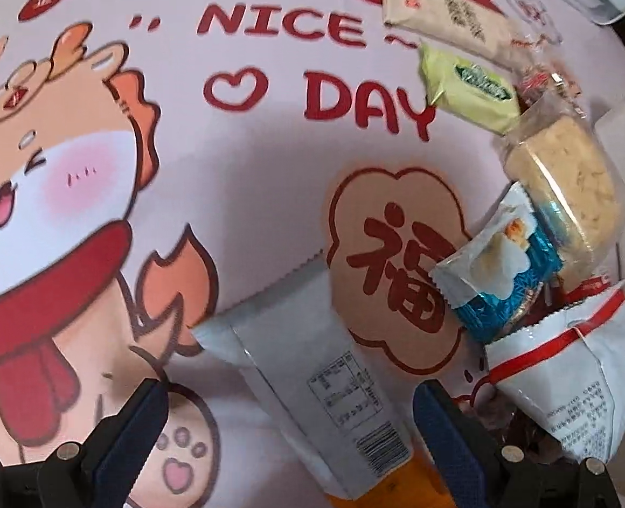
Input: Tell me how far into the scene the point at [74, 157] sits, measured from the camera. Answer in a sentence.
Output: Seen from the camera, the point at [74, 157] lies at a depth of 4.7 in.
Input: The point at [428, 265] is less than 8 in from camera, true? Write 1 for yes and 0 for no.
Output: 1
Input: Can you tell how far the point at [369, 294] is from the camera? Answer in a sentence.
Output: The distance between the lens and the point at [369, 294] is 5.2 in.
